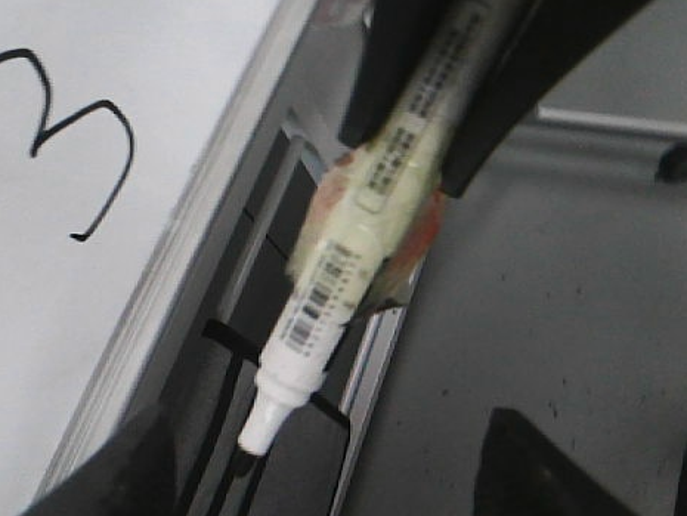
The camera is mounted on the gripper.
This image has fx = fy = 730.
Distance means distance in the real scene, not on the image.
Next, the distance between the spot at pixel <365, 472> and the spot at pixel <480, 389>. The spot at pixel <480, 389> lies at a distance from the spot at pixel <365, 472> of about 0.215 metres.
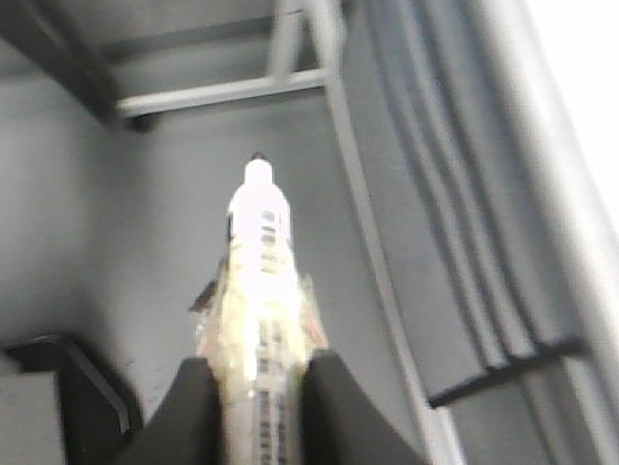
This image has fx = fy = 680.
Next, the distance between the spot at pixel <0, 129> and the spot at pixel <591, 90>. The spot at pixel <591, 90> lies at a distance from the spot at pixel <0, 129> of about 1.147 metres.
